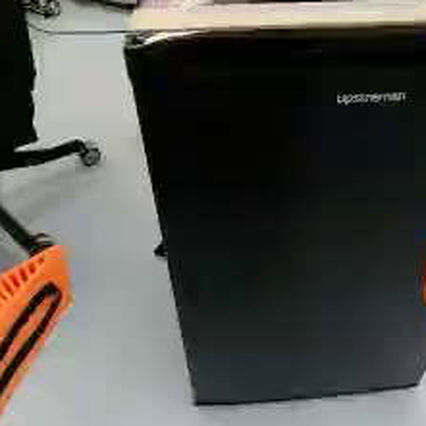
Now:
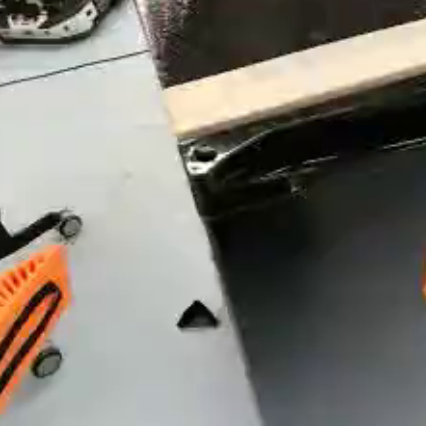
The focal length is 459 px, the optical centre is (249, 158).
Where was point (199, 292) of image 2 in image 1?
hidden
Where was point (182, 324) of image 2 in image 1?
[157, 252]
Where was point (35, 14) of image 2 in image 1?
out of view
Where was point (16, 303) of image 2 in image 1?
on the gripper
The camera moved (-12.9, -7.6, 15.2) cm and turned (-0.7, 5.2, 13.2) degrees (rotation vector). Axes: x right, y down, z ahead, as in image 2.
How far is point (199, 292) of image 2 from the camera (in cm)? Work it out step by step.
Match in image 1: hidden, so can't triangulate
Depth by eye ≈ 105.7 cm
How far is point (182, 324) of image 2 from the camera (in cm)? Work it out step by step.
Match in image 1: (157, 252)
Lens distortion: small
With the camera's turn undone = (157, 252) rotated by (0.7, -5.2, -13.2) degrees = (137, 272)
Disparity in y = 272 − 324 = -52 px
Pixels from centre = 272 − 158 = 114 px
Depth = (focal length × move down − pixels from centre × move ahead) ÷ disparity = (459 × (-7.6) − 114 × 15.2) ÷ (-52) = (-3488.4 − 1732.8) ÷ (-52) = -5221.2 ÷ (-52) = 100.4 cm
